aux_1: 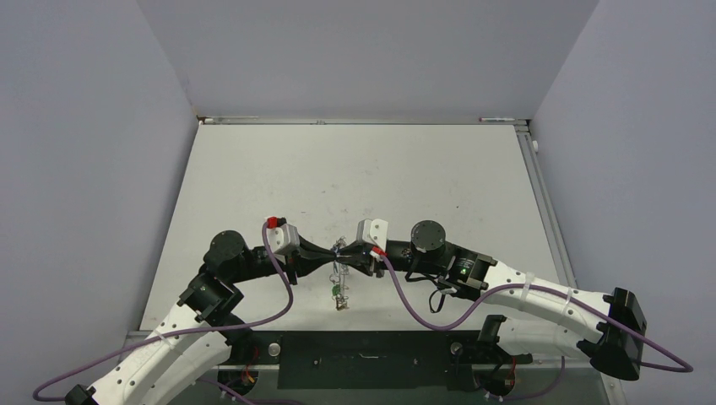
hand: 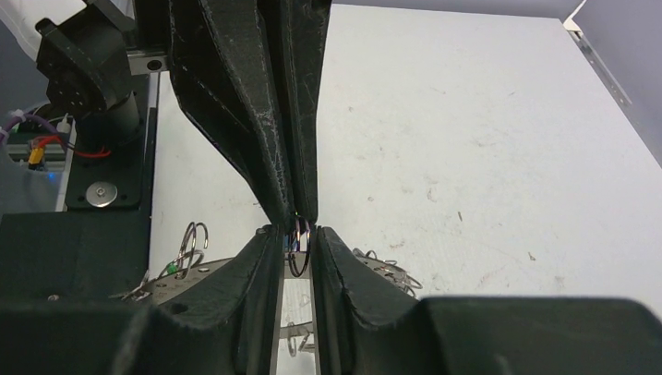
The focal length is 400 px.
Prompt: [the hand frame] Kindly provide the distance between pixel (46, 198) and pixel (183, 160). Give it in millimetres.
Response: About 138 millimetres.

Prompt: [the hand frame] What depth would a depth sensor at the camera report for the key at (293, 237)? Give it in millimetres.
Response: About 148 millimetres.

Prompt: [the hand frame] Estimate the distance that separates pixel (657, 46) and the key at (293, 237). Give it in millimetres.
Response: About 779 millimetres.

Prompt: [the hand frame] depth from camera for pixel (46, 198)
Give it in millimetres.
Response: About 378 millimetres.

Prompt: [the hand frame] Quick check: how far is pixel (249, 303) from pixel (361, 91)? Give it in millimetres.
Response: About 505 millimetres.

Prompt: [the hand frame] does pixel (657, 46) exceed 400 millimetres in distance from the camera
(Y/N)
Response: Y.

